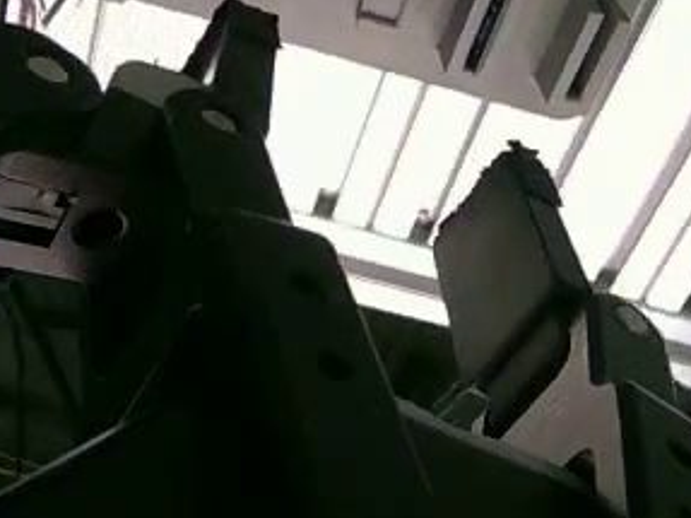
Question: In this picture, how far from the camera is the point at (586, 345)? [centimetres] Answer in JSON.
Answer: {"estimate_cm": 11.6}

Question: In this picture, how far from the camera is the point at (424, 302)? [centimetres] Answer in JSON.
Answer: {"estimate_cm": 39.8}

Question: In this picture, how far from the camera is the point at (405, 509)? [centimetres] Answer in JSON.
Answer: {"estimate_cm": 7.1}

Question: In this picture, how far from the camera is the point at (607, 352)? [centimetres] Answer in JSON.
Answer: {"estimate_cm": 11.3}

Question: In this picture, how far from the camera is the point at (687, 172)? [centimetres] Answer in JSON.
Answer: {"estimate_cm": 36.1}

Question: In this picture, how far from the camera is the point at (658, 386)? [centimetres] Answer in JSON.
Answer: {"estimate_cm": 11.3}

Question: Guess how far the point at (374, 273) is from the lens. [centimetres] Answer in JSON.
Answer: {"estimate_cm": 39.1}

